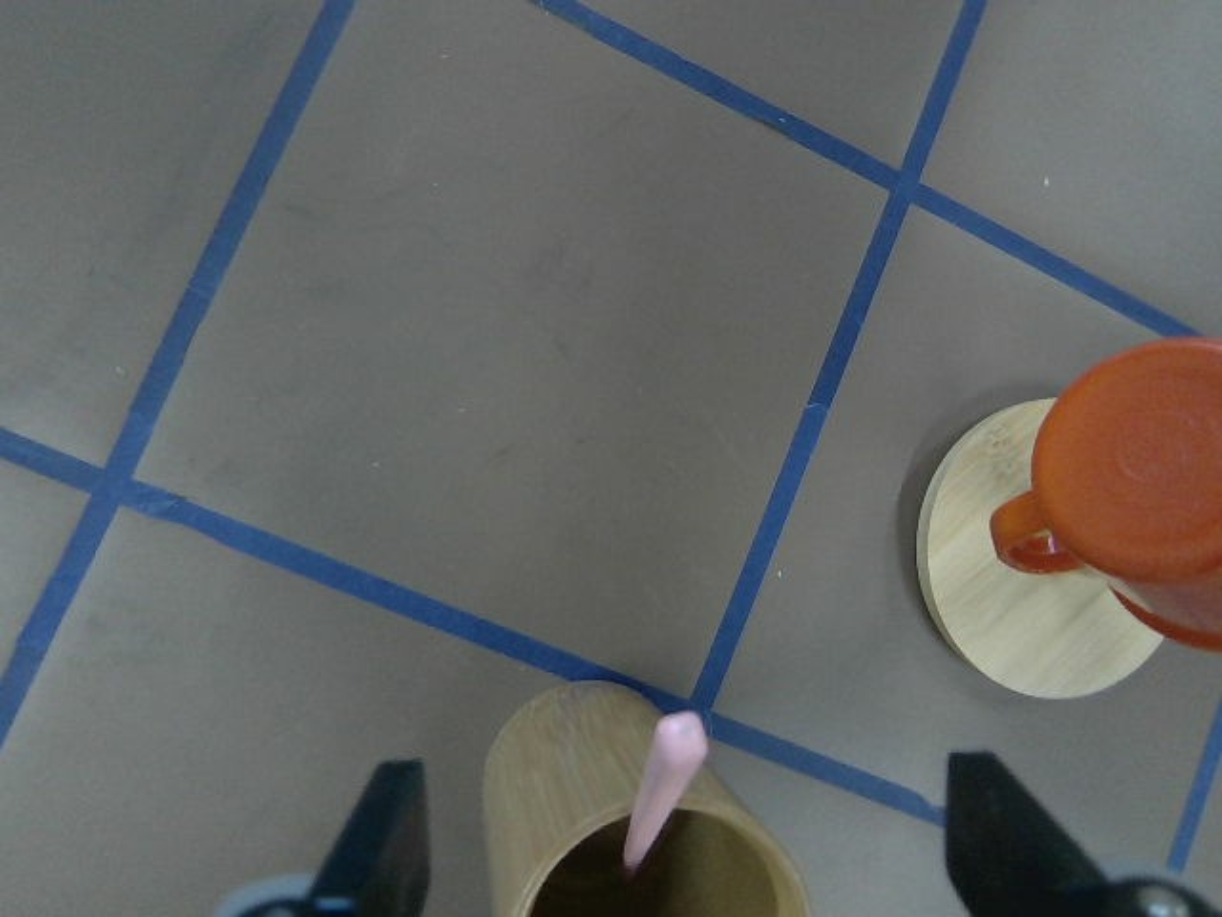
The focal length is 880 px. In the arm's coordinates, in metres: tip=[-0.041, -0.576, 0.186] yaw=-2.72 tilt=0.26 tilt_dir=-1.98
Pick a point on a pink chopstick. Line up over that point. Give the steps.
Pink chopstick: at (653, 789)
Where the gripper would land: (679, 782)
Offset right in the image ≈ -0.003 m
Offset up in the image ≈ -0.003 m
Image right, in the arm's axes = (cos(yaw), sin(yaw)) = (cos(-2.72), sin(-2.72)) = (-0.912, -0.409)
Image up, in the arm's axes = (-sin(yaw), cos(yaw)) = (0.409, -0.912)
Move = offset right × image right + offset up × image up = -0.003 × (-0.912, -0.409) + (-0.003) × (0.409, -0.912) = (0.002, 0.004) m
New position = tip + move = (-0.041, -0.576) + (0.002, 0.004) = (-0.039, -0.572) m
Length of the move = √(0.002² + 0.004²) = 0.004 m
Lined up to begin with (within 0.02 m)? 0.004 < 0.02, so yes
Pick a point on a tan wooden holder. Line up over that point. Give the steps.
Tan wooden holder: at (545, 784)
Where the gripper would land: (679, 782)
Offset right in the image ≈ -0.013 m
Offset up in the image ≈ -0.028 m
Image right, in the arm's axes = (cos(yaw), sin(yaw)) = (cos(-2.72), sin(-2.72)) = (-0.912, -0.409)
Image up, in the arm's axes = (-sin(yaw), cos(yaw)) = (0.409, -0.912)
Move = offset right × image right + offset up × image up = -0.013 × (-0.912, -0.409) + (-0.028) × (0.409, -0.912) = (0.000, 0.031) m
New position = tip + move = (-0.041, -0.576) + (0.000, 0.031) = (-0.041, -0.545) m
Length of the move = √(0.000² + 0.031²) = 0.031 m
Lined up to begin with (within 0.02 m)? 0.031 ≥ 0.02, so no
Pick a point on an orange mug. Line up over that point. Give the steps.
Orange mug: at (1144, 459)
Where the gripper would land: (679, 782)
Offset right in the image ≈ 0.136 m
Offset up in the image ≈ 0.062 m
Image right, in the arm's axes = (cos(yaw), sin(yaw)) = (cos(-2.72), sin(-2.72)) = (-0.912, -0.409)
Image up, in the arm's axes = (-sin(yaw), cos(yaw)) = (0.409, -0.912)
Move = offset right × image right + offset up × image up = 0.136 × (-0.912, -0.409) + 0.062 × (0.409, -0.912) = (-0.099, -0.112) m
New position = tip + move = (-0.041, -0.576) + (-0.099, -0.112) = (-0.140, -0.688) m
Length of the move = √((-0.099)² + (-0.112)²) = 0.149 m
Lined up to begin with (within 0.02 m)? 0.149 ≥ 0.02, so no
